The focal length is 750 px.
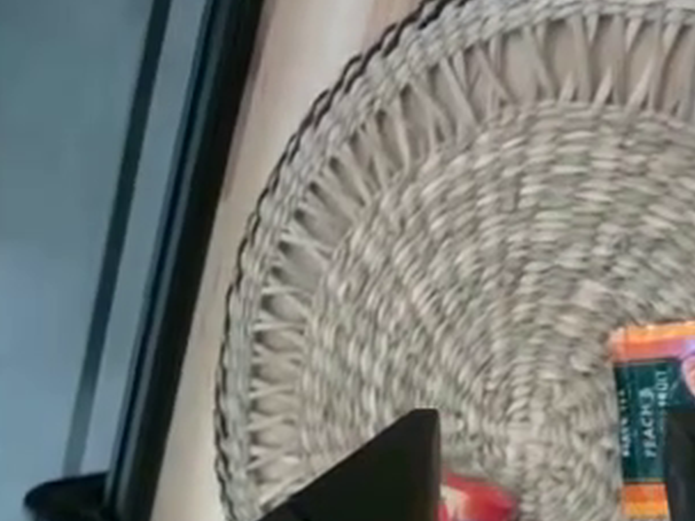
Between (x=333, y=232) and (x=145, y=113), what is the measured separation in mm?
1811

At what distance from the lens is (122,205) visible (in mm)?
2097

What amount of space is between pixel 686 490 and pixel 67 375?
2.311m

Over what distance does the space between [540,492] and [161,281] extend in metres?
0.234

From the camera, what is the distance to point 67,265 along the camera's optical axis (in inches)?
88.73

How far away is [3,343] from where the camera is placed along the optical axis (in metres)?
2.459

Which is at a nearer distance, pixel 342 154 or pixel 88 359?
pixel 342 154

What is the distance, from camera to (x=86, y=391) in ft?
7.123

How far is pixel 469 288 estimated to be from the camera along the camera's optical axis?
0.960ft

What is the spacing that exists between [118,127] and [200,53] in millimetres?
1814

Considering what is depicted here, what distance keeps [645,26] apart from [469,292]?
11.8cm

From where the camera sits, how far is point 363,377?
32.6 cm

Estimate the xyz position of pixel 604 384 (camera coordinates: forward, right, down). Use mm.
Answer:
(252, 91, 44)

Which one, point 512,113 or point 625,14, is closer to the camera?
point 625,14

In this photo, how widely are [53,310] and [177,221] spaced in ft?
6.681

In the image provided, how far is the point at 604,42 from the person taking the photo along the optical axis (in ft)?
0.872

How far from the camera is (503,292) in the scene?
0.282m

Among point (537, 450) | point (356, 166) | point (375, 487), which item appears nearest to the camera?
point (375, 487)

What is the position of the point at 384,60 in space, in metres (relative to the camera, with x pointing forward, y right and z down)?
(0.334, 0.017, -0.087)

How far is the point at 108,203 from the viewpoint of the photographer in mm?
2142

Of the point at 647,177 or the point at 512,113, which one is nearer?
the point at 647,177

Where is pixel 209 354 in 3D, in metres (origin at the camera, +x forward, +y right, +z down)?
(0.400, -0.069, 0.049)

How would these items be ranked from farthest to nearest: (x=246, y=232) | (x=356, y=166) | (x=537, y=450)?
(x=246, y=232) → (x=356, y=166) → (x=537, y=450)
